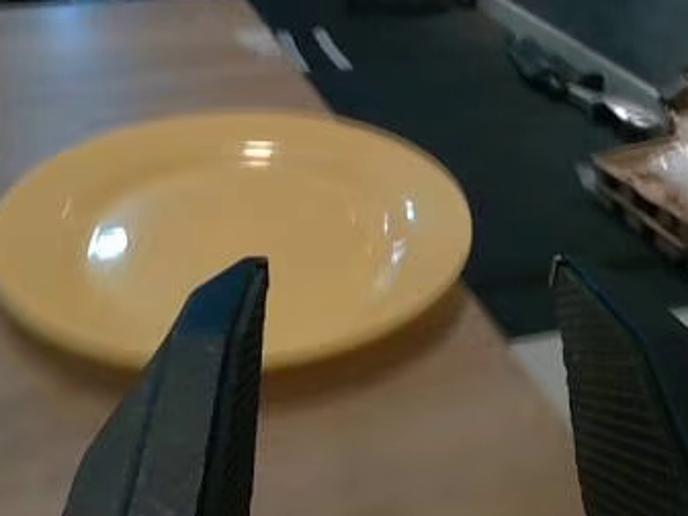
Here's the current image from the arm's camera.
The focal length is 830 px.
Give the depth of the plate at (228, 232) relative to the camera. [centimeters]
38.5cm

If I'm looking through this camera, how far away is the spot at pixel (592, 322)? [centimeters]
8.9cm

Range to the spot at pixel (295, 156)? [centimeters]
44.6cm

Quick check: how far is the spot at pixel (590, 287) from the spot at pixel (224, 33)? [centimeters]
59.6cm

